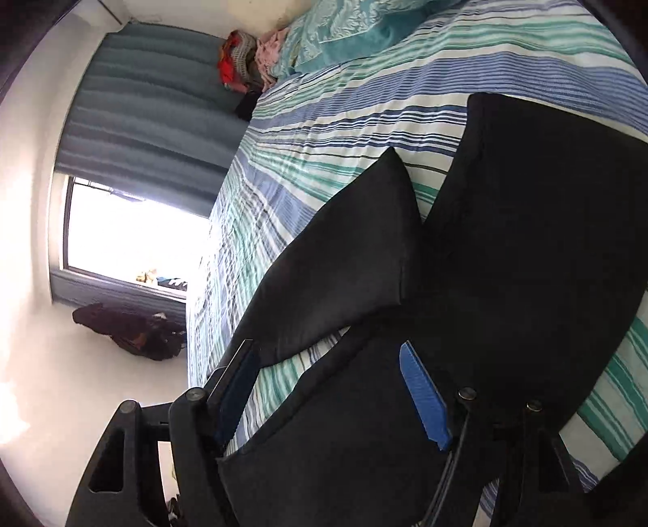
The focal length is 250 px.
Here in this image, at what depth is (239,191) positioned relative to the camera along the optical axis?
2.798ft

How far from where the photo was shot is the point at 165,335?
2174 mm

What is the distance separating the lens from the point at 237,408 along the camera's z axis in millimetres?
75

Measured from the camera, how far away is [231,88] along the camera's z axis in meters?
1.581

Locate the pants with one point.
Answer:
[527,242]

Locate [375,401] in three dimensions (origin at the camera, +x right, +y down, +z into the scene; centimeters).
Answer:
(3.1, 8.1, 14.8)

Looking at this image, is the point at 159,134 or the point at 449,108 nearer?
the point at 449,108

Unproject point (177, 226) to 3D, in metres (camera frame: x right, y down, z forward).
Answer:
(-1.933, -0.666, 2.717)

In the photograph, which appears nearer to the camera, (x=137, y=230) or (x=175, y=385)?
(x=175, y=385)

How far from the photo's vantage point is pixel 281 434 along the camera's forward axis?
220 mm

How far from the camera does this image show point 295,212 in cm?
35.7

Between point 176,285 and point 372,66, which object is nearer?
point 372,66

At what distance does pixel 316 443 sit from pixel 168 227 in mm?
3316

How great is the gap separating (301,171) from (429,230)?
1.008ft

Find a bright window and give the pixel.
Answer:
[133,232]

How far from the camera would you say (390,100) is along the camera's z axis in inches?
8.16

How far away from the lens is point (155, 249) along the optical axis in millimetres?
2740

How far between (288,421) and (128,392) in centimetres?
256.4

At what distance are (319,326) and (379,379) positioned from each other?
0.075 meters
